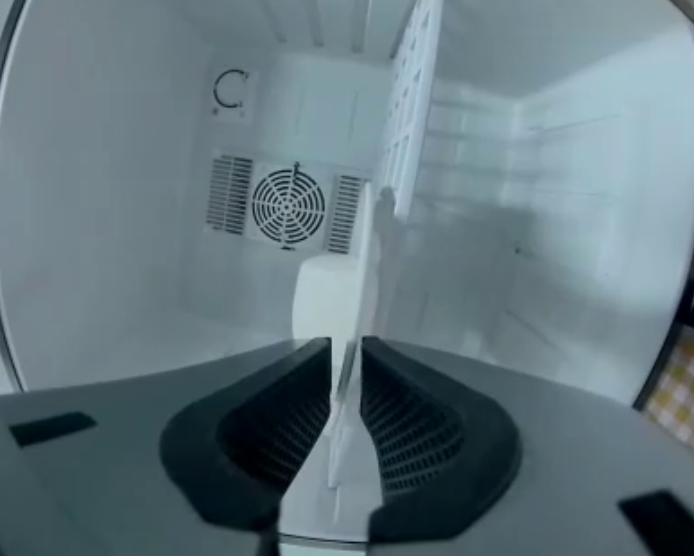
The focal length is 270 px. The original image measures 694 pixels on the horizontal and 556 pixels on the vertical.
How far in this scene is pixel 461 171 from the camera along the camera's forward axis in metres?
0.274

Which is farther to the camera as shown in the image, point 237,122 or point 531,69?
point 237,122

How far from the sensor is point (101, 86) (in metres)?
0.125

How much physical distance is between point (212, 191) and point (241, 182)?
0.038m

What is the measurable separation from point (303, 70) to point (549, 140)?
26.8 centimetres

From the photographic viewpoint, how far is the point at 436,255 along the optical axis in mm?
308

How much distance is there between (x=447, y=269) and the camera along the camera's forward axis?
313mm

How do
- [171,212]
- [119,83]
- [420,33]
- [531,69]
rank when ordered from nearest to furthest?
[420,33]
[119,83]
[531,69]
[171,212]

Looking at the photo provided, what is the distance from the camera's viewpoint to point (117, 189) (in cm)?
18.4

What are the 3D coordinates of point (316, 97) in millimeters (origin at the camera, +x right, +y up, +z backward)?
(-32, 188, -243)

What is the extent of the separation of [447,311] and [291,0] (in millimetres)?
358

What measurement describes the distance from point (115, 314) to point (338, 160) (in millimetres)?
277

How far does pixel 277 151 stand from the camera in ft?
0.865

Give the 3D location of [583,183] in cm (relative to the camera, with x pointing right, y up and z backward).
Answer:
(19.9, 6.6, -17.6)

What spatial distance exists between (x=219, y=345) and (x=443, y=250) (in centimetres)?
28.4

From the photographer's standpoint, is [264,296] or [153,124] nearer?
[153,124]

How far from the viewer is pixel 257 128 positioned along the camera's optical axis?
0.254 m

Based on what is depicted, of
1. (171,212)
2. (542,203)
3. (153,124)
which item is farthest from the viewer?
(171,212)

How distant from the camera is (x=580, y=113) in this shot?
16.6 cm

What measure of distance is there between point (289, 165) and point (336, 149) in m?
0.054

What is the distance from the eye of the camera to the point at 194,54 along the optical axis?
19.6 centimetres

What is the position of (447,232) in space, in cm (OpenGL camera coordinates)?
(11.5, 4.9, -29.8)

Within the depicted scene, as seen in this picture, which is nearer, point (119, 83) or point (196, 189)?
point (119, 83)
